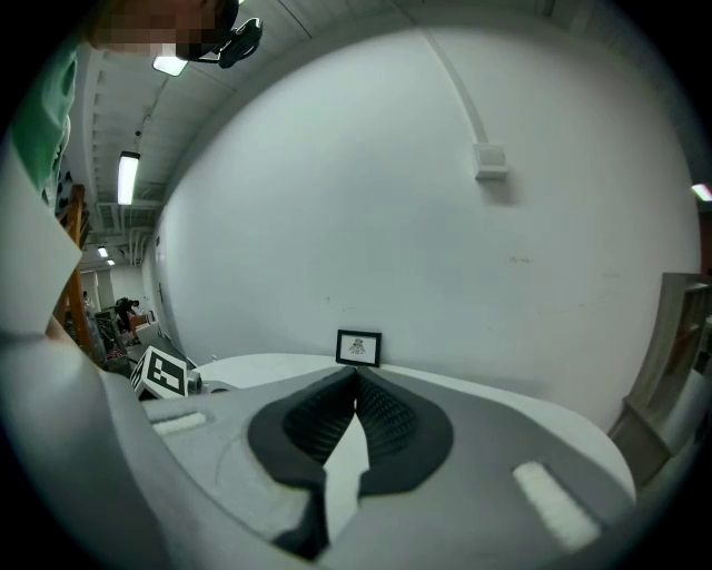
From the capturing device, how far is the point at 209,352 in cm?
109.5

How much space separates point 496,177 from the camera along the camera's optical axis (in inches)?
12.83

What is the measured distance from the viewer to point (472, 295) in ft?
1.329

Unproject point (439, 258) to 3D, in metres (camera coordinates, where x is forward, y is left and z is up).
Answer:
(0.426, -0.225, 0.070)

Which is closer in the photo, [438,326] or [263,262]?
[438,326]

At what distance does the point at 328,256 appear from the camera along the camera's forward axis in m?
0.549

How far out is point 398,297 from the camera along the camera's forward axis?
19.03 inches

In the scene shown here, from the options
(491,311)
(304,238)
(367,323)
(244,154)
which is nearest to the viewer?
(491,311)

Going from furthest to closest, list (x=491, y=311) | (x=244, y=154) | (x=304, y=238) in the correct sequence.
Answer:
(x=244, y=154) → (x=304, y=238) → (x=491, y=311)

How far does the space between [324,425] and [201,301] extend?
4.913 ft

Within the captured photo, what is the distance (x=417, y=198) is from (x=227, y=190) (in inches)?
39.12

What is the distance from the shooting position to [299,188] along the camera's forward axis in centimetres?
55.5

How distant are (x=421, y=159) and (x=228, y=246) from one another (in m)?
0.966

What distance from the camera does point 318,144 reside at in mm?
502

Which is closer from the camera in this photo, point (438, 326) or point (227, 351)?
point (438, 326)

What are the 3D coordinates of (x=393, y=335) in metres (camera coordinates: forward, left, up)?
(0.505, -0.113, -0.159)

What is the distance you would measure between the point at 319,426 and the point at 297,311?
0.606 metres

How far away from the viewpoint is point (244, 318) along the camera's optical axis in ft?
2.588

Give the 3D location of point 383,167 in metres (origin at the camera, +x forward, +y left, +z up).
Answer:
(0.441, -0.079, 0.352)

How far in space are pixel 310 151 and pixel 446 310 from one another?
2.333 feet

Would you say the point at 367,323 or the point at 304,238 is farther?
the point at 304,238

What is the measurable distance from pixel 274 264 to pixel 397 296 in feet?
1.647

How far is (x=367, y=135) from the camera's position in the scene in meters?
0.438
